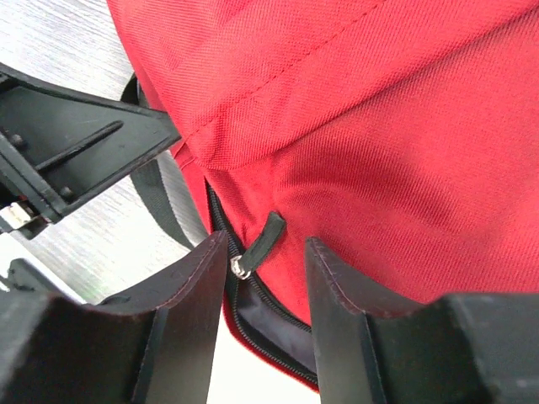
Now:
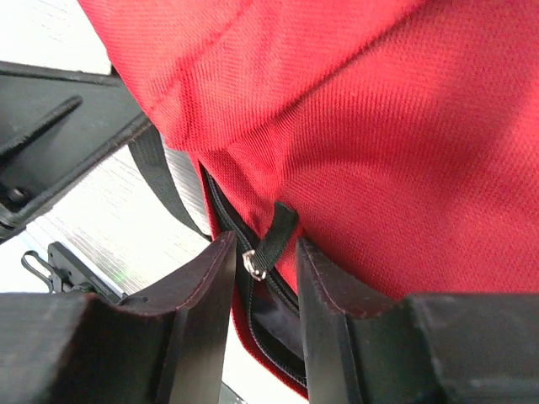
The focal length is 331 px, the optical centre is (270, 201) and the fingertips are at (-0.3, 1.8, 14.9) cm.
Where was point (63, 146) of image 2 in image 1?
[104, 158]
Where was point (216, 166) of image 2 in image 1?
[220, 184]
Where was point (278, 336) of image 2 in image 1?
[257, 327]
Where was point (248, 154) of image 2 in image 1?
[247, 177]
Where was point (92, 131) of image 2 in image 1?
[127, 148]
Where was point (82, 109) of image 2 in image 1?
[121, 131]
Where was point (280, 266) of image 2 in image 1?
[261, 268]
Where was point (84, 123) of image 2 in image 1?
[122, 141]
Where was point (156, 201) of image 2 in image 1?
[147, 217]
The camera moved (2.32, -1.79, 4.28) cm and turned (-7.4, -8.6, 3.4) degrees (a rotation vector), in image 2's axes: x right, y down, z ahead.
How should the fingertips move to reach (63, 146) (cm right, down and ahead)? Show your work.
In image 1: (104, 158)
Lens distortion: small
Without the rotation = (104, 158) rotated by (7.4, 8.6, -3.4) degrees = (156, 126)
Parallax in x = 156 - 63 = 93 px
Pixels from centre = 156 - 270 = -114 px
Depth = (focal length * move right - pixels from centre * move ahead) / parallax = (331 * 2.32 - (-114) * 4.28) / 93 = (767.92 - (-487.92)) / 93 = 1255.84 / 93 = 13.5 cm
Right of the camera ~ -8.6 cm
Down from the camera ~ -2.3 cm
Offset = (right, down, depth) - fingertips = (-8.6, -2.3, 13.5) - (-0.3, 1.8, 14.9) = (-8.3, -4.1, -1.4) cm
Between the fingers? no
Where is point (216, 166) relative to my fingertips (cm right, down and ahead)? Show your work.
In image 1: (220, 184)
Lens distortion: small
Without the rotation = (220, 184) rotated by (7.4, 8.6, -3.4) degrees = (268, 143)
Parallax in x = 268 - 216 = 52 px
Pixels from centre = 268 - 270 = -2 px
Depth = (focal length * move right - pixels from centre * move ahead) / parallax = (331 * 2.32 - (-2) * 4.28) / 52 = (767.92 - (-8.56)) / 52 = 776.48 / 52 = 14.9 cm
Right of the camera = (x - centre x) * depth / focal length = (216 - 270) * 14.9 / 331 = -2.4 cm
Down from the camera = (y - centre y) * depth / focal length = (166 - 201) * 14.9 / 331 = -1.6 cm
Offset = (right, down, depth) - fingertips = (-2.4, -1.6, 14.9) - (-0.3, 1.8, 14.9) = (-2.1, -3.4, 0.0) cm
Between the fingers? no
